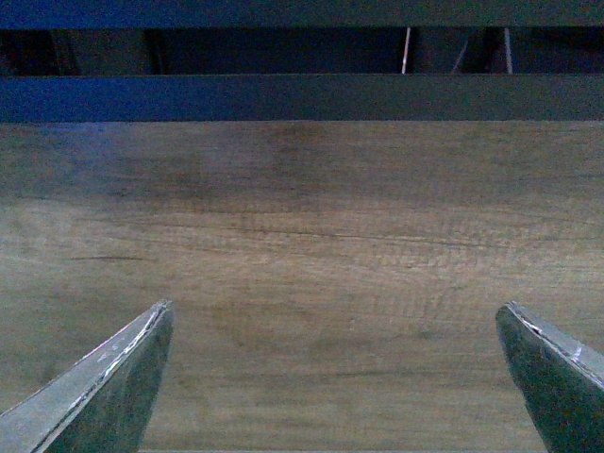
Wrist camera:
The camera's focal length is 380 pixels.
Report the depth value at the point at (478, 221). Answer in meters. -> 0.261 metres.
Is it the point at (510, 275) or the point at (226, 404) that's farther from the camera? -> The point at (226, 404).
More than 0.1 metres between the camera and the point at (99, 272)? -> Yep.
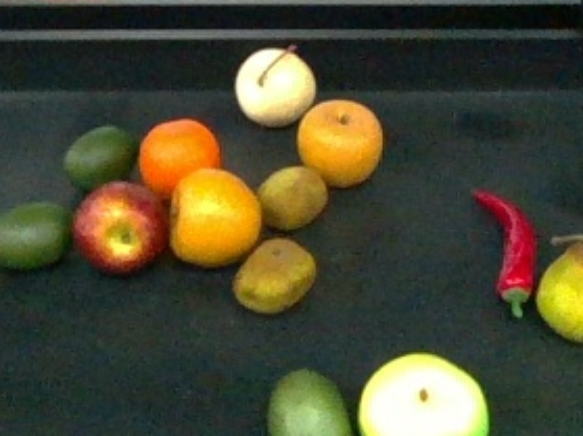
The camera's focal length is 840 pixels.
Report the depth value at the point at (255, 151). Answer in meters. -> 0.896 metres.
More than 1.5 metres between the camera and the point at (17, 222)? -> Nope.
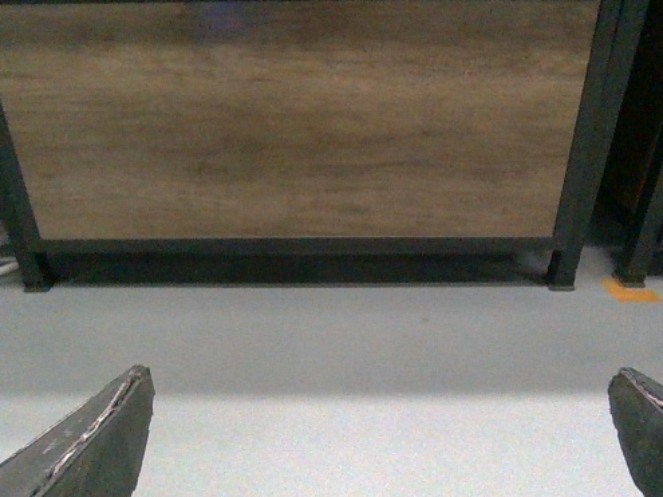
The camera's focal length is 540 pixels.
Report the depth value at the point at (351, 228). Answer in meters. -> 0.957 metres.
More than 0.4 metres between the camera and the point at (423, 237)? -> Yep.
